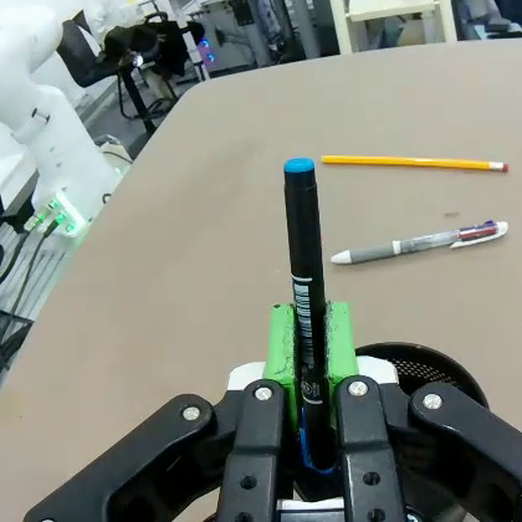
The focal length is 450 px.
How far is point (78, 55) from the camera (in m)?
2.11
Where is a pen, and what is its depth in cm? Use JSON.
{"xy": [489, 230], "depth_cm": 33.4}
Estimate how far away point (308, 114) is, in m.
0.55
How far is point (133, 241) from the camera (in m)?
0.46
